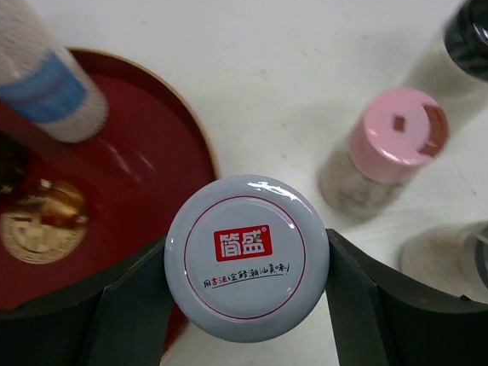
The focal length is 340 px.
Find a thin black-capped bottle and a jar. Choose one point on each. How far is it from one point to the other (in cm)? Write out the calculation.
Thin black-capped bottle: pixel (479, 55), depth ≈ 19.7 cm
Jar: pixel (400, 132), depth ≈ 18.0 cm
Offset in the image plane ≈ 7.4 cm
Depth offset = 19.7 − 18.0 = 1.7 cm
Total distance = √(offset in the image plane² + depth offset²) = √(7.4² + 1.7²) = 7.6 cm
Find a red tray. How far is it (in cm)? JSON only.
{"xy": [135, 172], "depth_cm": 28.4}
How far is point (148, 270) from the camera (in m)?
0.107
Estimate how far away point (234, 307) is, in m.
0.120
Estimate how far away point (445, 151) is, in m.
0.291
